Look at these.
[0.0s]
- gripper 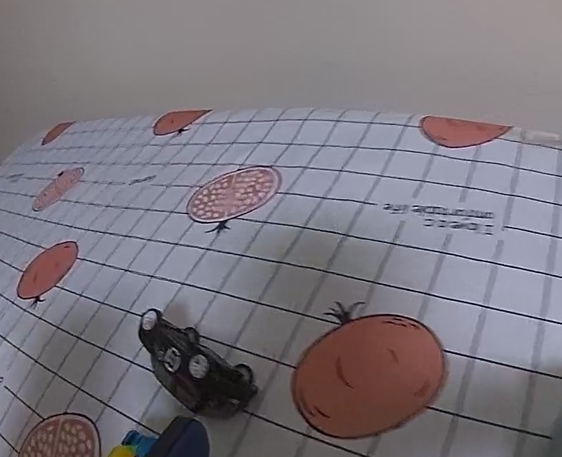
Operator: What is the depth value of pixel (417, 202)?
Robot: about 26.2 centimetres
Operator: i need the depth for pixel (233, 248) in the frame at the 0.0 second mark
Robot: about 28.1 centimetres
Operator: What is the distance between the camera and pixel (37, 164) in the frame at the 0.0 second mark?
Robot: about 55.2 centimetres
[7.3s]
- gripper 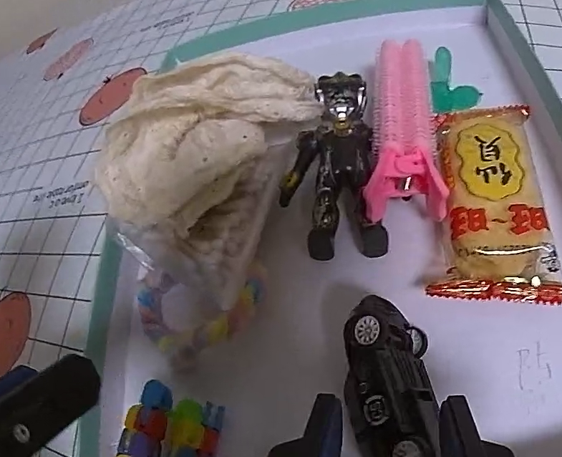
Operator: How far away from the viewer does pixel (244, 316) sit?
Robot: about 17.1 centimetres
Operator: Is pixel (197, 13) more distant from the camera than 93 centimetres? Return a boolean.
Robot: false
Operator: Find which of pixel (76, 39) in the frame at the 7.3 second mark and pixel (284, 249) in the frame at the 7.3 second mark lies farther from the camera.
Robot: pixel (76, 39) in the frame at the 7.3 second mark
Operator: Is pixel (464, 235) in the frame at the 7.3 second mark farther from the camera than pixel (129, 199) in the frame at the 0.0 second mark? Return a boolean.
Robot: false
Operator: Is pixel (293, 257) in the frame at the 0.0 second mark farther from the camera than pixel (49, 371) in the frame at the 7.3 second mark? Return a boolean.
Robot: true
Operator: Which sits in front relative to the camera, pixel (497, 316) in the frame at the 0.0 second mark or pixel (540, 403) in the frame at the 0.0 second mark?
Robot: pixel (540, 403) in the frame at the 0.0 second mark
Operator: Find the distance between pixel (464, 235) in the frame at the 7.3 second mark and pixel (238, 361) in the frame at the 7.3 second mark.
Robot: about 11.0 centimetres
